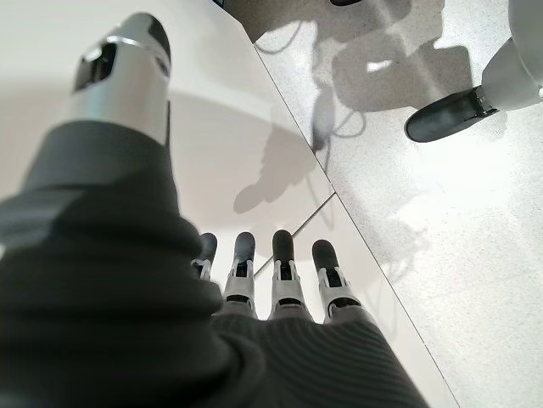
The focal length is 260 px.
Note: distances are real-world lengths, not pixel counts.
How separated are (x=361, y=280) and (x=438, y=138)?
1.005ft

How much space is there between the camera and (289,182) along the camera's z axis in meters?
0.372

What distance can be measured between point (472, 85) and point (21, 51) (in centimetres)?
61.2

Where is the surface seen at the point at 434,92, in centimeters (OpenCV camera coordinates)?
(33.2, -17.6, 50.0)

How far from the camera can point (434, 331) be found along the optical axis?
1.895ft

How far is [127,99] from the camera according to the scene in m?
0.065

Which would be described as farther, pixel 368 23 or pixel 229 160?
pixel 368 23

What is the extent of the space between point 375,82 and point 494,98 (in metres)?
0.219

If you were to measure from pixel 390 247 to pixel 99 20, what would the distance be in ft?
1.990

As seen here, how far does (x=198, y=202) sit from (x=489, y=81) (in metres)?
0.392

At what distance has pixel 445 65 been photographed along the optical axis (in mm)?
487

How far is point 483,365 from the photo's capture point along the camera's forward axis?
55.6cm

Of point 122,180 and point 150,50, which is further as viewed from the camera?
point 150,50

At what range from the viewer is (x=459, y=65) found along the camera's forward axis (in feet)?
1.570

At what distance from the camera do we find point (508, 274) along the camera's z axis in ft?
1.678

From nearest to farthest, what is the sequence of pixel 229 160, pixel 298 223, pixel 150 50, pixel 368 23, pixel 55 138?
pixel 55 138
pixel 150 50
pixel 229 160
pixel 298 223
pixel 368 23

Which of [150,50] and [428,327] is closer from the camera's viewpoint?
[150,50]

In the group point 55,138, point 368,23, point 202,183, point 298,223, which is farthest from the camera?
point 368,23

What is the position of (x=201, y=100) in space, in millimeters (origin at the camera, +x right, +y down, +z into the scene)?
(-55, -94, 286)

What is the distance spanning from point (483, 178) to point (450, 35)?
0.260 metres

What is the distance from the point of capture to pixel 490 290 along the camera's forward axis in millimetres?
526

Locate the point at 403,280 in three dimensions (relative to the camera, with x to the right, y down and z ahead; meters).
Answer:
(0.319, 0.193, 0.579)

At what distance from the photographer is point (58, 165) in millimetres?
53
